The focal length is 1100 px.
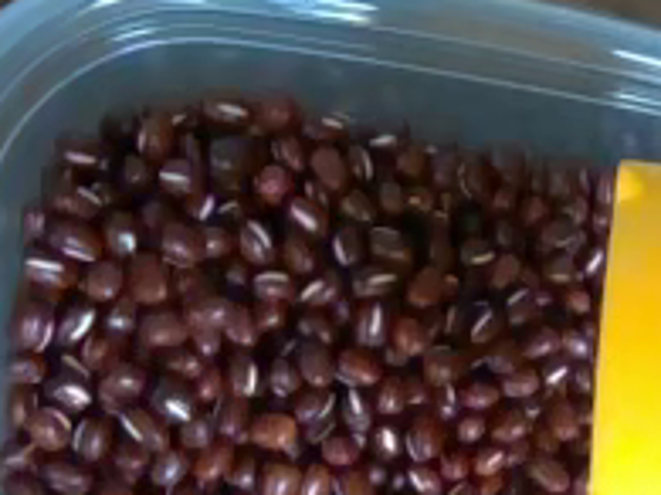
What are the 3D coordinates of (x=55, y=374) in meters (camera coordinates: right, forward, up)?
(-0.039, 0.175, -0.019)

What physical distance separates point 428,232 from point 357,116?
0.87 inches

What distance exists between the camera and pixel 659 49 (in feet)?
0.552

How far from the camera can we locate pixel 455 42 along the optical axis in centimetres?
16.6

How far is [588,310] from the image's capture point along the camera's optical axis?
197 mm

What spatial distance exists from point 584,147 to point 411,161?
0.031m

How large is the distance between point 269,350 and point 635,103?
7.1cm

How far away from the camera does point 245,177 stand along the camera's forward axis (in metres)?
0.183

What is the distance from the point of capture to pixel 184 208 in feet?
0.594

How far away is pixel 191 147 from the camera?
7.18 inches

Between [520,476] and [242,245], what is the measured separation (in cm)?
6.2

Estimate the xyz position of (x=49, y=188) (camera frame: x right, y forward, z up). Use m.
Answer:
(-0.039, 0.176, 0.008)

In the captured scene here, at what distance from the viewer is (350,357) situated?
183mm

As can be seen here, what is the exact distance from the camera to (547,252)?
0.196m

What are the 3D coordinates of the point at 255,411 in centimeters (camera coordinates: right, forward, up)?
(-1.1, 18.0, -2.6)

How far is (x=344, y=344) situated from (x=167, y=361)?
0.027 meters

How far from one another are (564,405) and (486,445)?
0.017 m

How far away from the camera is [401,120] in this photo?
18.8 centimetres
